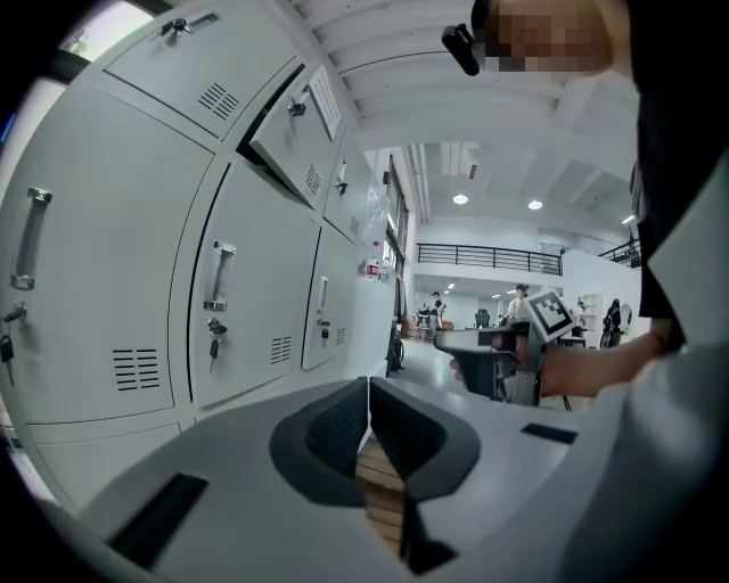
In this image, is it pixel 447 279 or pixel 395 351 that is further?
pixel 447 279

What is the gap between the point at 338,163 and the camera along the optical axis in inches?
20.52

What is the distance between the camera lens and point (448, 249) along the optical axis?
19.449 ft

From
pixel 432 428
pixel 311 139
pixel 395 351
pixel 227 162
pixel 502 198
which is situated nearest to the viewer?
pixel 432 428

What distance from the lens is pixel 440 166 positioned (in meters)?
4.142

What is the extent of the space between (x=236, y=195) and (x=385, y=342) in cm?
107.9

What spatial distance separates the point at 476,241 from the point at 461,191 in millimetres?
1933

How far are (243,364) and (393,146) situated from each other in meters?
1.954

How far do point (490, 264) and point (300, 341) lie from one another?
272.49 inches

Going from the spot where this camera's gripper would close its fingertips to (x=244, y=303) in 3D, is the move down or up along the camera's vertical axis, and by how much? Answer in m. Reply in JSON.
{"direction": "up", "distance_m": 0.033}

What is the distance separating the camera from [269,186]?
0.956 feet

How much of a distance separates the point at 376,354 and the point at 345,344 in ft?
1.077

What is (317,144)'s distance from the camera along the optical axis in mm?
387

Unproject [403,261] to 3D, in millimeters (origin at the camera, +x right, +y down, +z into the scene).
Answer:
(1258, -1032, 5542)

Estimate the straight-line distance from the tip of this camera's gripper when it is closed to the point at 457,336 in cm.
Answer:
15.5

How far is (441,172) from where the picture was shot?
14.199 ft

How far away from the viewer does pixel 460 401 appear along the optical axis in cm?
6.9

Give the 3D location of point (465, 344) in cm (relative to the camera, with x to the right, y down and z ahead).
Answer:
(13.1, 6.8, 20.2)

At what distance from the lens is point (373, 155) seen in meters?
1.976

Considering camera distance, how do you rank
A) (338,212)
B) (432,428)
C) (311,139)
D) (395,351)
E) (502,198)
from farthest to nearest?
(502,198)
(395,351)
(338,212)
(311,139)
(432,428)

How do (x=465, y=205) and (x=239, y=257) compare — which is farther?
(x=465, y=205)

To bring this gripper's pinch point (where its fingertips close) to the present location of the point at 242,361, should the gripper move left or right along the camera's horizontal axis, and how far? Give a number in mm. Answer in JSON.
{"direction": "left", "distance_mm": 244}

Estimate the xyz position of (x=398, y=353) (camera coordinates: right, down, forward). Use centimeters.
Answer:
(45.2, 85.4, 230.0)

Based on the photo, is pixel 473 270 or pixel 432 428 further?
pixel 473 270

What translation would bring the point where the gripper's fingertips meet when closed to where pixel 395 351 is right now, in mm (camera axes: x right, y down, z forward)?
(414, 772, 2209)

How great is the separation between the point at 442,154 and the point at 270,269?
5.510 m

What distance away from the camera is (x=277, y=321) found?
365 millimetres
